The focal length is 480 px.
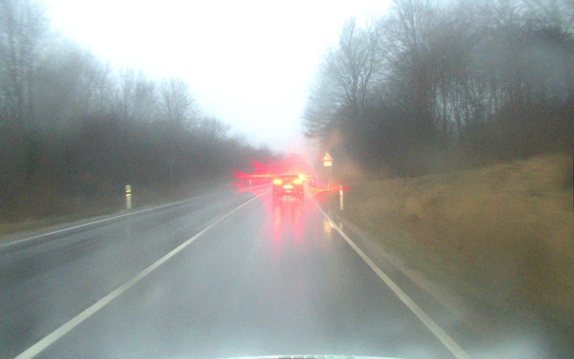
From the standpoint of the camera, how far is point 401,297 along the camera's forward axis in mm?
6475

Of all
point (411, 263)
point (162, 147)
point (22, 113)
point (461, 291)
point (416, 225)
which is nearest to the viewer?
point (461, 291)

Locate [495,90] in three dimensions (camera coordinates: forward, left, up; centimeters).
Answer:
(2852, -1206, 486)

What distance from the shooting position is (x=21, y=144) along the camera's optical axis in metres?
27.4

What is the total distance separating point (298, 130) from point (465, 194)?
22225mm

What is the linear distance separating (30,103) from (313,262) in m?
20.9

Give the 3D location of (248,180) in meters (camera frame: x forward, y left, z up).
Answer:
(71.08, 6.35, -0.57)

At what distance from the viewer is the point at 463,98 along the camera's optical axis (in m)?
29.2

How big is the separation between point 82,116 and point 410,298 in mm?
31904

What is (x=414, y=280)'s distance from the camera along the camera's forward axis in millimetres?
7688

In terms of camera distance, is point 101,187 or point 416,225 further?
point 101,187

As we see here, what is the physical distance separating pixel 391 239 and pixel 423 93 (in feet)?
61.1

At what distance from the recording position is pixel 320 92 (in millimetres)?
35110

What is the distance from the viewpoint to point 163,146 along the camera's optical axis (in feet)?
149

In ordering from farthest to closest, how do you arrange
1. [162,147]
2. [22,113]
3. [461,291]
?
1. [162,147]
2. [22,113]
3. [461,291]

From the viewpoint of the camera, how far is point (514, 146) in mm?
21945

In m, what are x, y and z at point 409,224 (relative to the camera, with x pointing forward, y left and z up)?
(12.49, -3.05, -1.18)

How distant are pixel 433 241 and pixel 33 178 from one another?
20515mm

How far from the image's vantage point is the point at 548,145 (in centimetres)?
1976

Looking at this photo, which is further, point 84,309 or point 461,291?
point 461,291

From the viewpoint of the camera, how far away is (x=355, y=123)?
35187 mm

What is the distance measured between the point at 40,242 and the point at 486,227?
1010cm

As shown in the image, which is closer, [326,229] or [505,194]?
[505,194]
